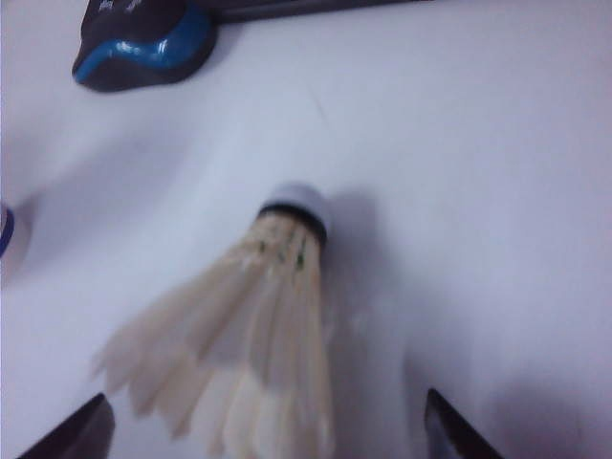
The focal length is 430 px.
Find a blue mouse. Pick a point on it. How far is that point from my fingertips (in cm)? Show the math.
Where the fingertips would meet: pixel (270, 397), depth ≈ 9.6 cm
Blue mouse: pixel (139, 43), depth ≈ 24.1 cm
Ahead = object depth − fingertip depth = 24.1 − 9.6 = 14.5 cm
Right of the fingertips ≈ -8.6 cm
Down from the fingertips ≈ -13.9 cm
Straight-line distance = √(ahead² + right² + down²) = √(14.5² + (-8.6)² + (-13.9)²) = 21.8 cm
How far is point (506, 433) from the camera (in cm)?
11.2
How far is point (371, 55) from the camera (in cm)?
21.4
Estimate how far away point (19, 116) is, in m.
0.296
